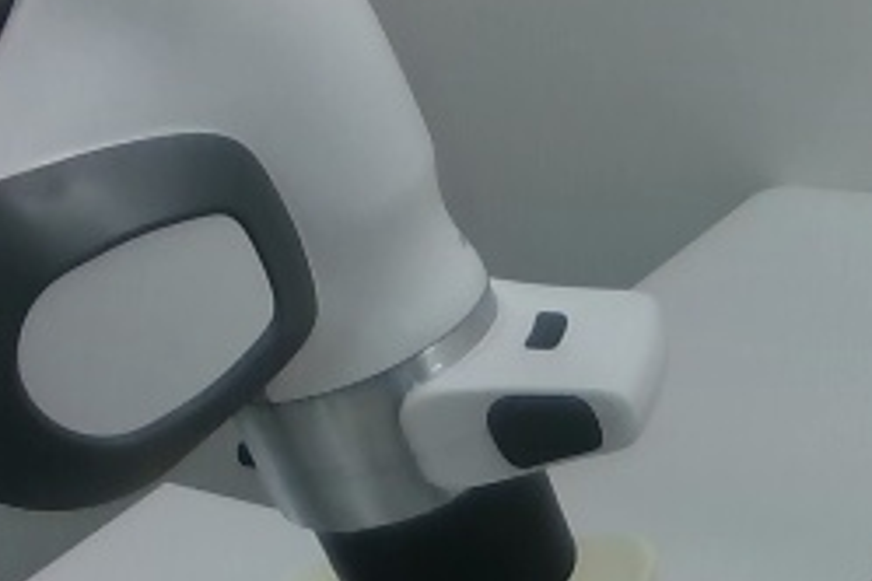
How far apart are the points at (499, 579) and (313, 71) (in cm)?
16.6
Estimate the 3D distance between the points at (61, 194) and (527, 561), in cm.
19.0
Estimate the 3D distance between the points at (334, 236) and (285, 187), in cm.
2.0
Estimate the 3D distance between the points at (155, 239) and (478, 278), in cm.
11.8
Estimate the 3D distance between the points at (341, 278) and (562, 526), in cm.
12.3
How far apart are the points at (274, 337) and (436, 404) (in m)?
0.06
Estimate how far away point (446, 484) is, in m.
0.63
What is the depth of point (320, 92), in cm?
57.0
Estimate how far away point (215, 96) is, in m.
0.56
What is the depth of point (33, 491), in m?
0.55
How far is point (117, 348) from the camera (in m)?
0.54
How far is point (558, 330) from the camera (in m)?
0.63
